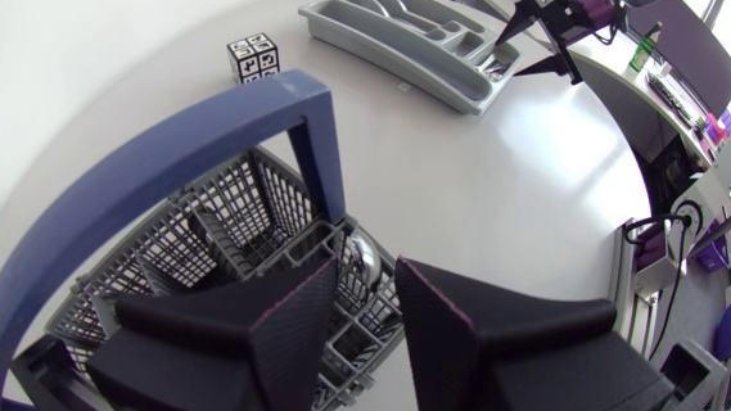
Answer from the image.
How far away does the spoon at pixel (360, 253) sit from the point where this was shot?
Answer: 14.0 cm
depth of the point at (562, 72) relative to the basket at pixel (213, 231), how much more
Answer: 15.4 cm
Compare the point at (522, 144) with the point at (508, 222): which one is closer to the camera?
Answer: the point at (508, 222)
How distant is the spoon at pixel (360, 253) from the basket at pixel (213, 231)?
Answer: 9.2 cm
